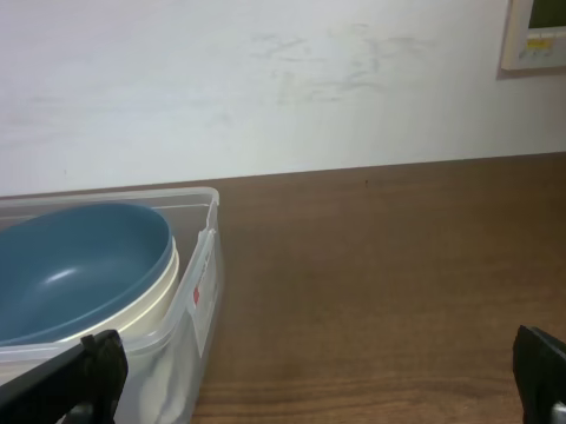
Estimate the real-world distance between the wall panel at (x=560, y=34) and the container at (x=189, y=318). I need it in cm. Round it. 63 centimeters
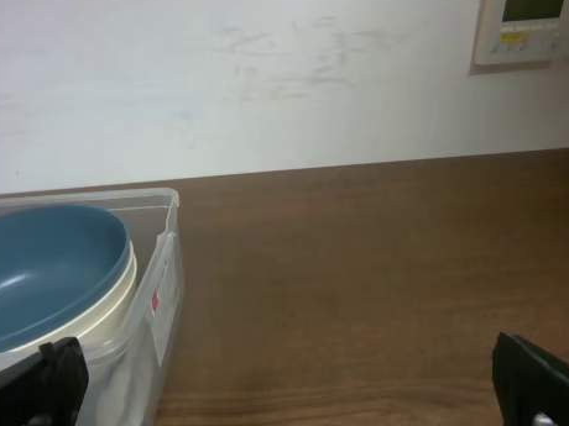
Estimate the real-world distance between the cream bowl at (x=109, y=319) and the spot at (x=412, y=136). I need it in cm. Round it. 52 centimeters
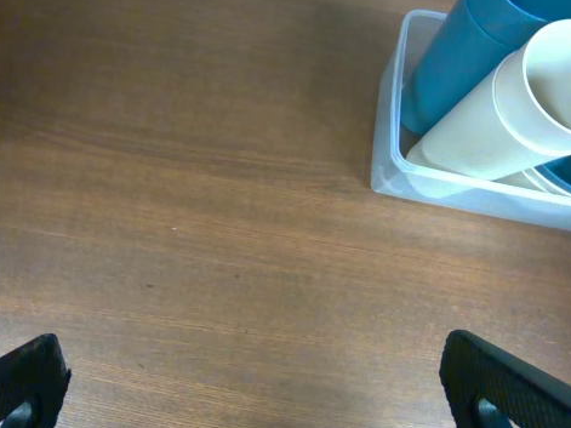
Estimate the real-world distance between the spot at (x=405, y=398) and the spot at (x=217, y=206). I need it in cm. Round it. 28 centimeters
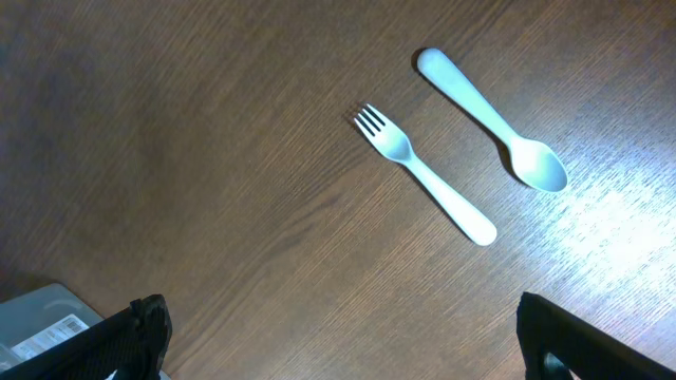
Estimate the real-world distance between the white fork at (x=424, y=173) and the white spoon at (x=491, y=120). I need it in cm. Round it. 7 centimeters
